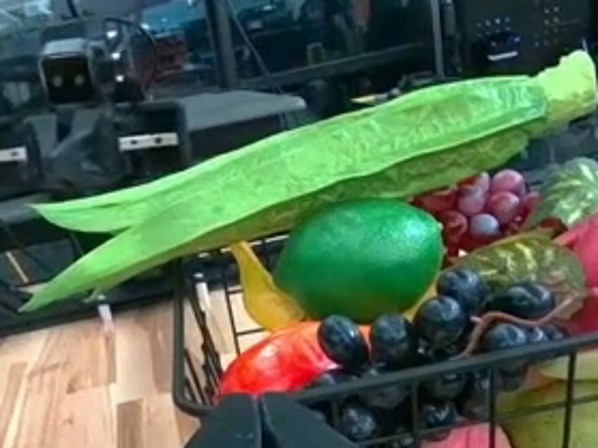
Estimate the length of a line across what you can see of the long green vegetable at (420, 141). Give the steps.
Physical size ≈ 25.3 cm
Endpoints: (118, 234), (593, 89)
Size in pixels = sqrt((593 - 118)^2 + (234 - 89)^2) = 497 px
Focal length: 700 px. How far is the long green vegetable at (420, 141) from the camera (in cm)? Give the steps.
Distance = focal length * physical size / size in pixels = 700 * 25.3 / 497 = 35.6 cm
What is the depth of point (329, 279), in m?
0.343
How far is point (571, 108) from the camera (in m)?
0.348
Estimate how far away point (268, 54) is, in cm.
362.6
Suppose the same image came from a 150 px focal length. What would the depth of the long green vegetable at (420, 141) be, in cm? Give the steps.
Distance = focal length * physical size / size in pixels = 150 * 25.3 / 497 = 7.6 cm
